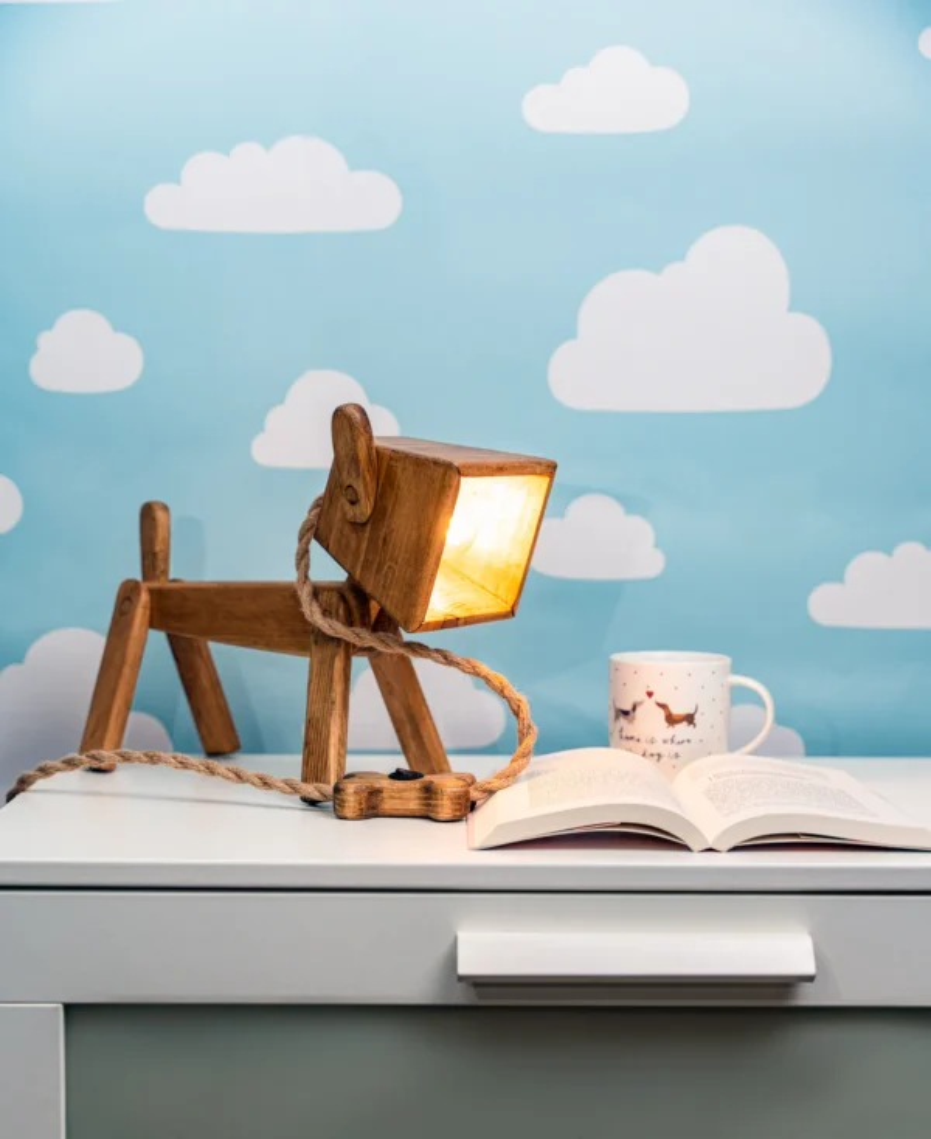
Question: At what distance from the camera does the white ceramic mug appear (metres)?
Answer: 1.30 m

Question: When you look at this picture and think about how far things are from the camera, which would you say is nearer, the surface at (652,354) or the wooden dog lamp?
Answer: the wooden dog lamp

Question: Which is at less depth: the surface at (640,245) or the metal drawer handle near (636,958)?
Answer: the metal drawer handle near (636,958)

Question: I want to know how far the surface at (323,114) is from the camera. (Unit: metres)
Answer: 1.49 m

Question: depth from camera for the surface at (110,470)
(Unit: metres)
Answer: 1.50 m

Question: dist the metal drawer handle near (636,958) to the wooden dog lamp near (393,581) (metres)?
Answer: 0.30 m

